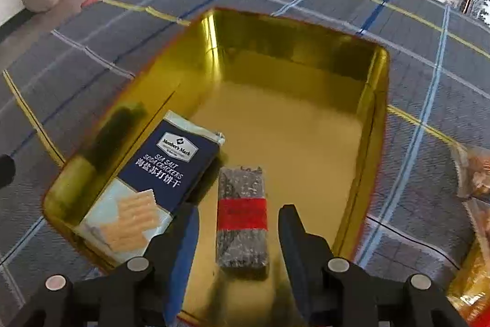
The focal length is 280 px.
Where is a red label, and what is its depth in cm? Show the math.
Location: (236, 213)
Opposite edges: (217, 214), (266, 213)
Apparent span = √((266 − 217)² + (214 − 213)²) = 49 px
True span ≈ 2.6 cm
Depth = focal length × true span ÷ apparent span = 280 × 2.6 ÷ 49 = 14.9 cm
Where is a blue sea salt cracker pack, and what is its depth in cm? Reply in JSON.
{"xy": [134, 209], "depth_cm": 17.2}
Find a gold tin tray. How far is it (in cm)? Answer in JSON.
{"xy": [294, 95], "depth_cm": 24.3}
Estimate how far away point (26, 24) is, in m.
2.005
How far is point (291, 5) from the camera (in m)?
0.347
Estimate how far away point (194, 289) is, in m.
0.156
